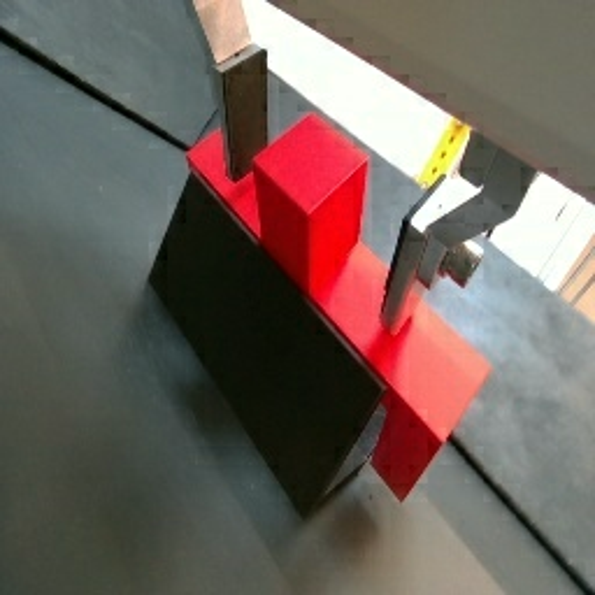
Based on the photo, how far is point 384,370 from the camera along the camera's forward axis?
12.9cm

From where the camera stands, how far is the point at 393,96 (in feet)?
1.872

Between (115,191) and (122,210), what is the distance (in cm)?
2.2

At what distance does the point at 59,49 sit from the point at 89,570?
1.317ft

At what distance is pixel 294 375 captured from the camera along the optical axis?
14.1 centimetres

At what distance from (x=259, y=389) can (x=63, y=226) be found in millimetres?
112

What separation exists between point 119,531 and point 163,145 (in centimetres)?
41.6

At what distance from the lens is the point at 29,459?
0.289 ft

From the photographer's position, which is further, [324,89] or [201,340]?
[324,89]

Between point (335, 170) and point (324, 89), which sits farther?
point (324, 89)

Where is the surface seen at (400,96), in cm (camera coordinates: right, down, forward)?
(17.2, -23.8, 56.5)

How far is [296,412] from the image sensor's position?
0.139 metres

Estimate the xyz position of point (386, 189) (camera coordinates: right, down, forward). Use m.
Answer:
(0.125, -0.108, 0.473)

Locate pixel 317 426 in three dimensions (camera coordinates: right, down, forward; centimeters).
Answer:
(1.0, 3.5, 13.5)

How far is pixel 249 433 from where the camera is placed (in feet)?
0.492

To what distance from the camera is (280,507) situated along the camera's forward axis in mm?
131

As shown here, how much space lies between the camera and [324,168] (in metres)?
0.128

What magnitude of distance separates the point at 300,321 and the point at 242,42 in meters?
0.083

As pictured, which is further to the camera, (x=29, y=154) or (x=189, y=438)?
(x=29, y=154)

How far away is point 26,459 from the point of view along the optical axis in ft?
0.288

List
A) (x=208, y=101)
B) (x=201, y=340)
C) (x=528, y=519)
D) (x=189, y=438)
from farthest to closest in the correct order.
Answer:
(x=208, y=101) > (x=528, y=519) > (x=201, y=340) > (x=189, y=438)

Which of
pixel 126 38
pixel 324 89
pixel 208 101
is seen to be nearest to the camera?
pixel 126 38

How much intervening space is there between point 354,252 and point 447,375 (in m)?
0.051
